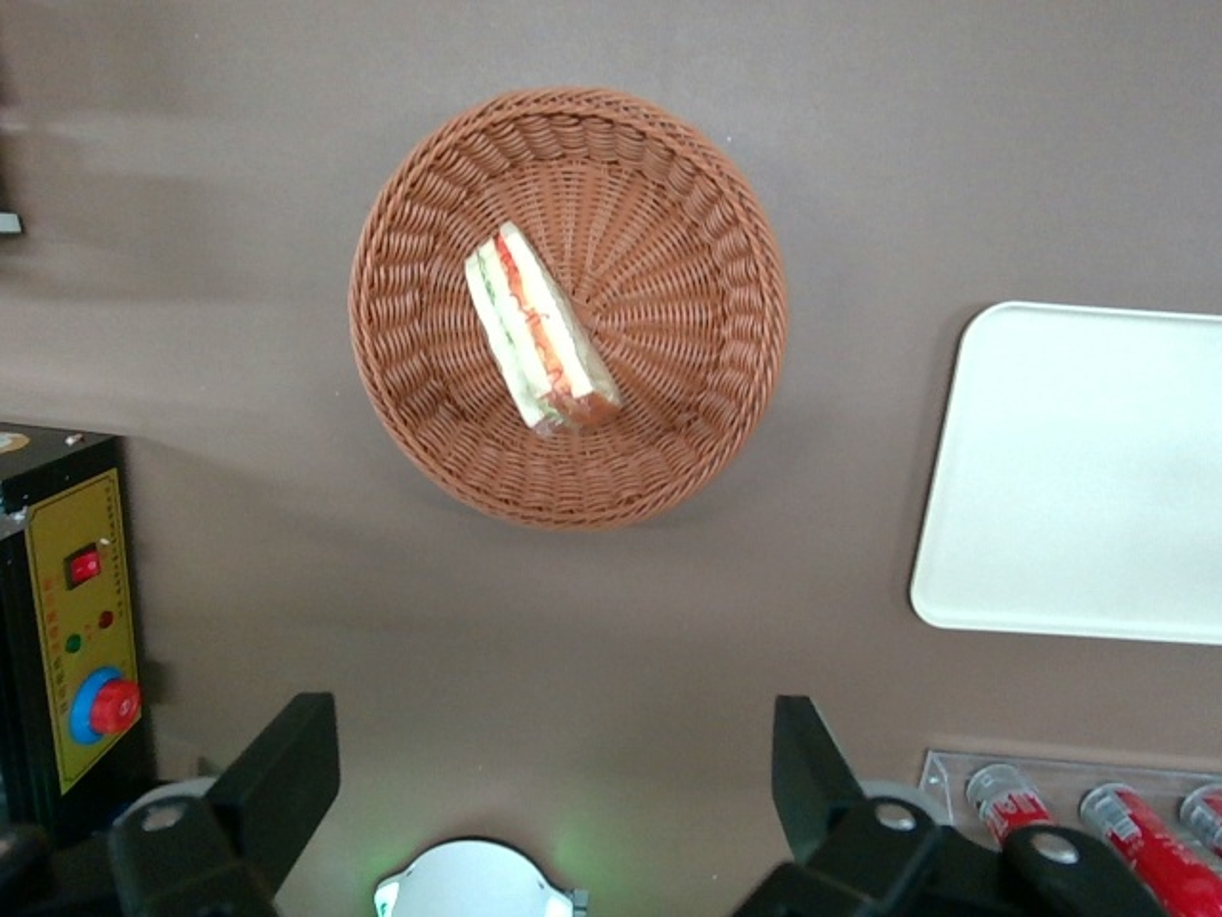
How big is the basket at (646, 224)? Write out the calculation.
Physical size ≈ 28.8 cm
Edges: (568, 88), (568, 528)
Apparent size = 528 − 88 = 440 px
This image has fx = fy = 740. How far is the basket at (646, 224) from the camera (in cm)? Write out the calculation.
Distance = focal length × physical size ÷ apparent size = 740 × 28.8 ÷ 440 = 48.4 cm
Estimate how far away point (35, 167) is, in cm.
52.5
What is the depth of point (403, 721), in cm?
65.7
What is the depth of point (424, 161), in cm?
46.5
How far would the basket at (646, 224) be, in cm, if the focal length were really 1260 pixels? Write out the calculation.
Distance = focal length × physical size ÷ apparent size = 1260 × 28.8 ÷ 440 = 82.5 cm
